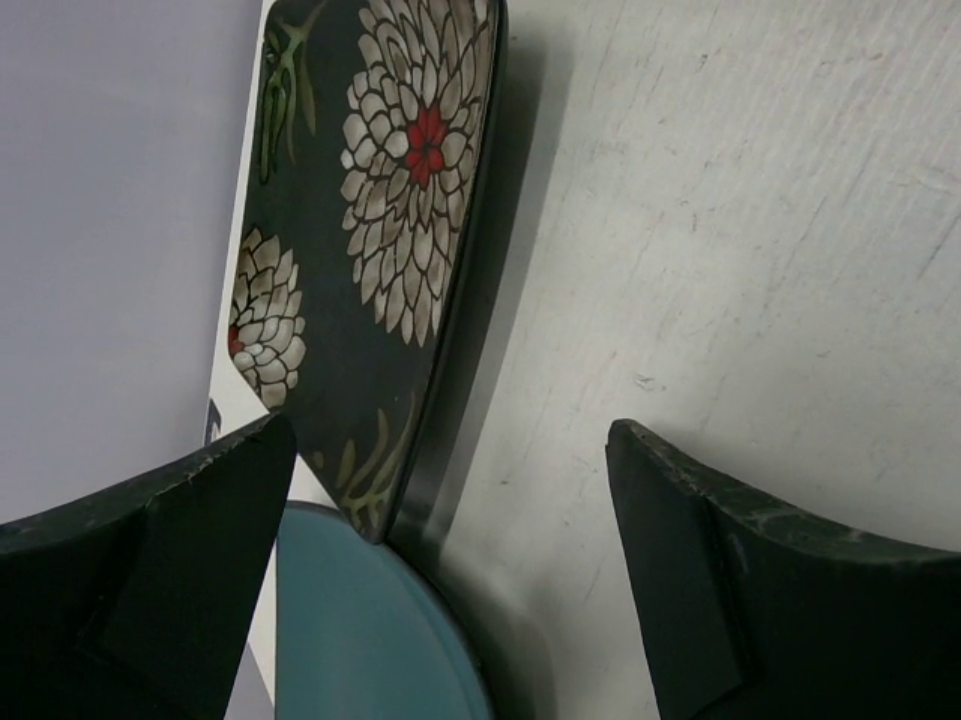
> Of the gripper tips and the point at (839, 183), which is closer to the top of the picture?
The point at (839, 183).
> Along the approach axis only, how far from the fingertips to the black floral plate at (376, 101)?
Approx. 15.4 centimetres.
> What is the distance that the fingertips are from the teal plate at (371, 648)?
Approx. 13.1 centimetres.
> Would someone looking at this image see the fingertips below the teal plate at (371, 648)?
No.
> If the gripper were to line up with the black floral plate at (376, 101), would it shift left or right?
Left.
